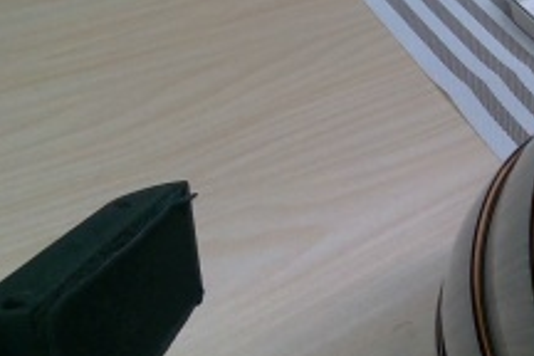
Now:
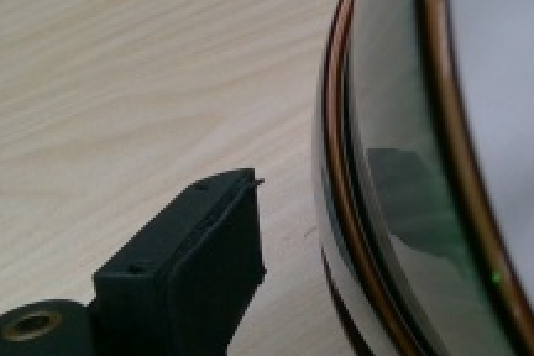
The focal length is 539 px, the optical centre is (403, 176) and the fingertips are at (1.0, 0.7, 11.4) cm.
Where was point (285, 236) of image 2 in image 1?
[376, 330]
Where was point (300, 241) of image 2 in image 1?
[389, 333]
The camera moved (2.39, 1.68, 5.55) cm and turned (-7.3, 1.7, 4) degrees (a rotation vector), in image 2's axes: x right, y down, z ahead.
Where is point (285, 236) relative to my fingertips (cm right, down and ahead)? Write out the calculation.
Same point in image 1: (376, 330)
Lens distortion: small
With the camera's turn undone = (376, 330) rotated by (7.3, -1.7, -4) degrees = (369, 260)
Parallax in x = 369 − 285 = 84 px
Pixels from centre = 369 − 403 = -34 px
Depth = (focal length × move right − pixels from centre × move ahead) / parallax = (539 × 2.39 − (-34) × 5.55) / 84 = (1288.21 − (-188.7)) / 84 = 1476.91 / 84 = 17.6 cm
Right of the camera = (x − centre x) × depth / focal length = (285 − 403) × 17.6 / 539 = -3.9 cm
Down from the camera = (y − centre y) × depth / focal length = (236 − 176) × 17.6 / 539 = 2.0 cm
Offset = (right, down, depth) − fingertips = (-3.9, 2.0, 17.6) − (1.0, 0.7, 11.4) = (-4.9, 1.3, 6.2) cm
Between the fingers? no
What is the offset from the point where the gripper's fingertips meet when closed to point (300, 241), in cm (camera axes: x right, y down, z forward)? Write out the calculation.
Same point in image 1: (389, 333)
Lens distortion: small
With the camera's turn undone = (389, 333) rotated by (7.3, -1.7, -4) degrees = (382, 262)
Parallax in x = 382 − 300 = 82 px
Pixels from centre = 382 − 403 = -21 px
Depth = (focal length × move right − pixels from centre × move ahead) / parallax = (539 × 2.39 − (-21) × 5.55) / 82 = (1288.21 − (-116.55)) / 82 = 1404.76 / 82 = 17.1 cm
Right of the camera = (x − centre x) × depth / focal length = (300 − 403) × 17.1 / 539 = -3.3 cm
Down from the camera = (y − centre y) × depth / focal length = (241 − 176) × 17.1 / 539 = 2.1 cm
Offset = (right, down, depth) − fingertips = (-3.3, 2.1, 17.1) − (1.0, 0.7, 11.4) = (-4.3, 1.4, 5.7) cm
Between the fingers? no
